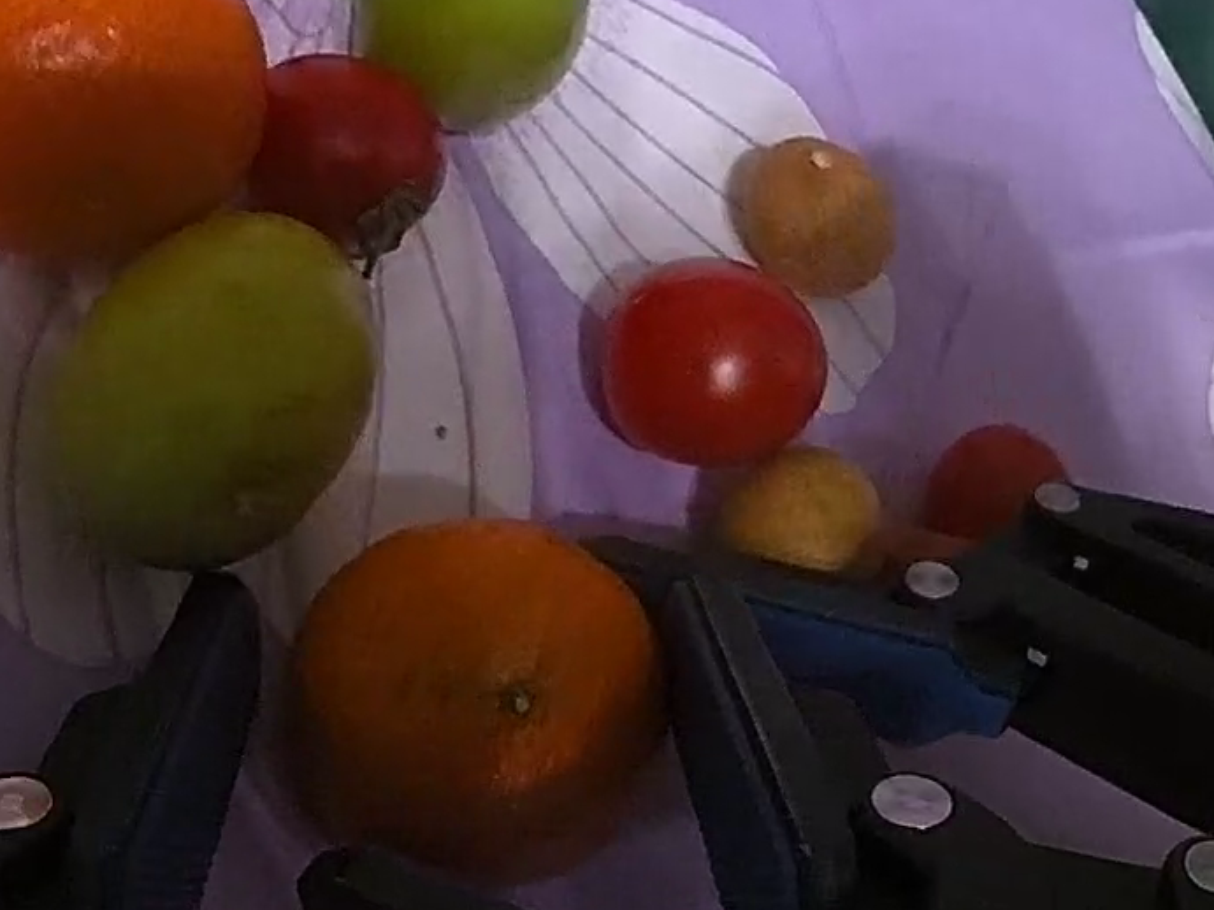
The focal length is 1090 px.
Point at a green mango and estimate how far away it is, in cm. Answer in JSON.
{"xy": [211, 382], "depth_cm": 10.8}
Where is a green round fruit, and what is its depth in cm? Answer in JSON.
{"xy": [475, 9], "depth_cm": 14.2}
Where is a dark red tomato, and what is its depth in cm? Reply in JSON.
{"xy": [343, 153], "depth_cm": 13.9}
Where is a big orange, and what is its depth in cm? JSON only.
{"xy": [83, 78], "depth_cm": 11.2}
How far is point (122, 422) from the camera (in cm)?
10.5
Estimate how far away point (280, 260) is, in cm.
11.6
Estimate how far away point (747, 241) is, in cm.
17.8
